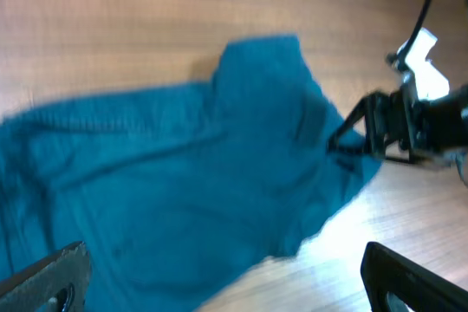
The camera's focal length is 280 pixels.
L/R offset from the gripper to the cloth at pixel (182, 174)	5.2 centimetres left.
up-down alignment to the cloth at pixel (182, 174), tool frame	8.6 centimetres down.
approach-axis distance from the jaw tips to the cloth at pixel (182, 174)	20.6 centimetres.
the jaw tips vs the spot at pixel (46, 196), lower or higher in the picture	Lower.
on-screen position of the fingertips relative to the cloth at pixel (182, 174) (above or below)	Below.
